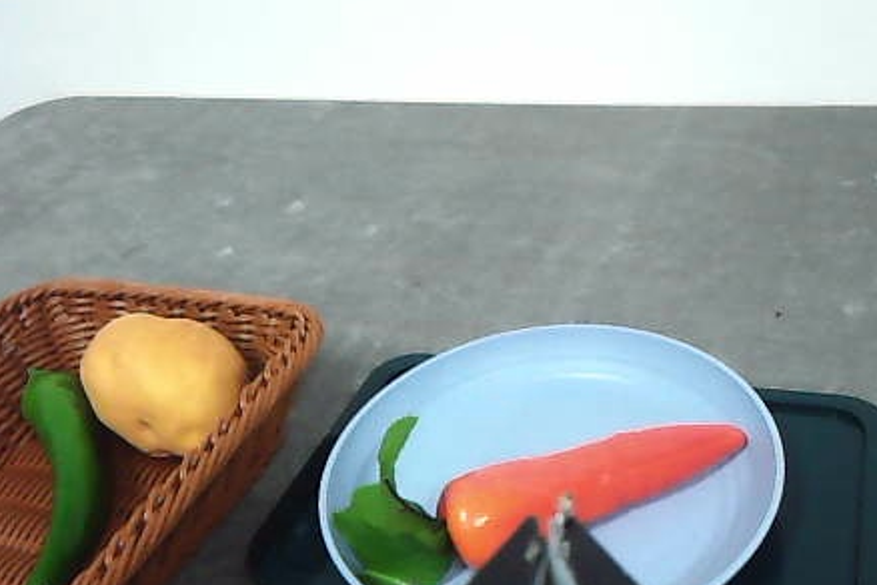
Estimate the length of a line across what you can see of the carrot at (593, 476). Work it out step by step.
Physical span ≈ 3.0 cm
Edge pixels: (581, 445), (608, 514)
Span in the image = √((608 - 581)² + (514 - 445)²) = 74 px
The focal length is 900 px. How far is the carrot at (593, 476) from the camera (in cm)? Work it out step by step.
Depth = focal length · physical span / span in the image = 900 · 3.0 / 74 = 36.5 cm
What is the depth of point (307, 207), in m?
0.67
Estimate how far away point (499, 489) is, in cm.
35.3
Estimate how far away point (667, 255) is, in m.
0.56
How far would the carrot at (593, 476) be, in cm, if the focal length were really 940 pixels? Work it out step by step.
Depth = focal length · physical span / span in the image = 940 · 3.0 / 74 = 38.1 cm
